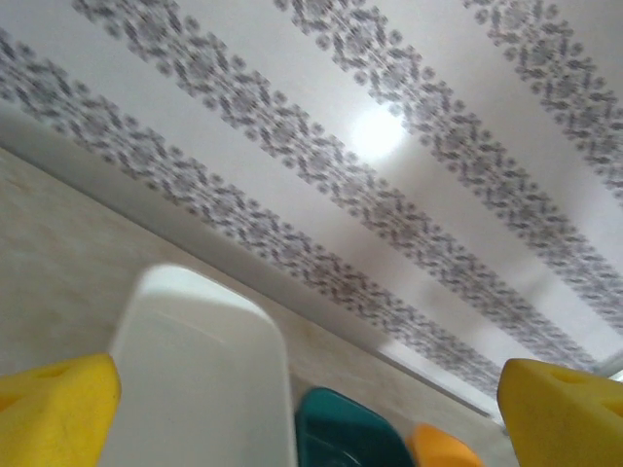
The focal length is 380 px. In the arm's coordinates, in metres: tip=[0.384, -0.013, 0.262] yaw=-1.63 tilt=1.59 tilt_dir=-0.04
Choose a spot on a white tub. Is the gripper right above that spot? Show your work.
White tub: at (195, 379)
Spot straight below the gripper: below the image
Error right in the image ≈ 0.052 m
Error up in the image ≈ 0.208 m
Image right, in the arm's axes = (cos(yaw), sin(yaw)) = (cos(-1.63), sin(-1.63)) = (-0.059, -0.998)
Image up, in the arm's axes = (-sin(yaw), cos(yaw)) = (0.998, -0.059)
Move = error right × image right + error up × image up = 0.052 × (-0.059, -0.998) + 0.208 × (0.998, -0.059) = (0.205, -0.064) m
Target = tip + move = (0.384, -0.013) + (0.205, -0.064) = (0.589, -0.077) m
Length of the move = √(0.205² + (-0.064)²) = 0.215 m
Lined up (within 0.02 m)? 0.215 ≥ 0.02, so no
